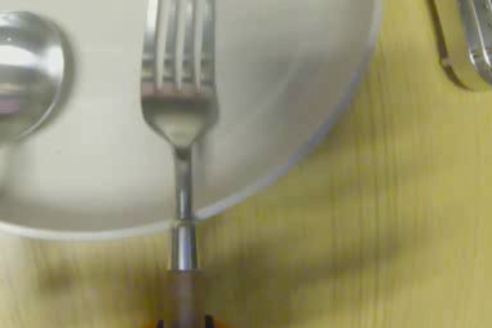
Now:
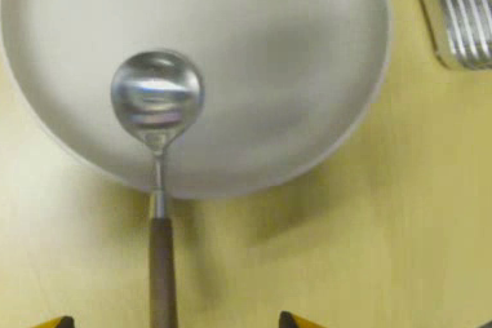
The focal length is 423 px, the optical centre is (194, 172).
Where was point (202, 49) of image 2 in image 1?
[93, 16]
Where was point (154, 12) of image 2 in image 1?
out of view
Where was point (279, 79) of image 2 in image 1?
[203, 67]
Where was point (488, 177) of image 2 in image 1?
out of view
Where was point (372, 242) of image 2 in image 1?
[327, 325]
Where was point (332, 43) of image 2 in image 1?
[292, 22]
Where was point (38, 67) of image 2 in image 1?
out of view
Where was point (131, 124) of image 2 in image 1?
out of view
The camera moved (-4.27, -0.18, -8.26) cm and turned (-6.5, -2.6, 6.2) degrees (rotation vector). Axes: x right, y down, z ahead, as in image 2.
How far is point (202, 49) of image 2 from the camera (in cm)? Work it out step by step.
Same point in image 1: (93, 16)
Lens distortion: too large to triangulate
Estimated depth ~ 22.0 cm
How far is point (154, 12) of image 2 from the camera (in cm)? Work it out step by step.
Same point in image 1: out of view, so can't triangulate
Estimated depth ~ 21.2 cm
